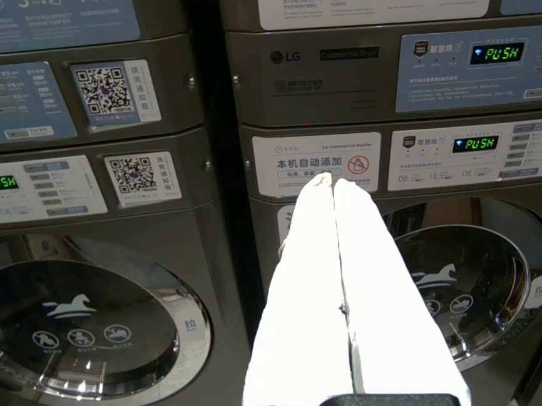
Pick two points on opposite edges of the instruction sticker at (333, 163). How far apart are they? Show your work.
Real size ≈ 19.1 cm
Opposite edges: (255, 167), (379, 162)
Apparent size = √((379 − 255)² + (167 − 162)²) = 124 px
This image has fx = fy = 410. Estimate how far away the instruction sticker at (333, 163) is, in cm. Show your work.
Depth = focal length × real size ÷ apparent size = 410 × 19.1 ÷ 124 = 63.2 cm
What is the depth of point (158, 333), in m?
0.871
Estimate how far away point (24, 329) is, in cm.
83.9
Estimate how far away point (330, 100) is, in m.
0.573
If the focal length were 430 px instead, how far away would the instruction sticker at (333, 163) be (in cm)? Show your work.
Depth = focal length × real size ÷ apparent size = 430 × 19.1 ÷ 124 = 66.2 cm
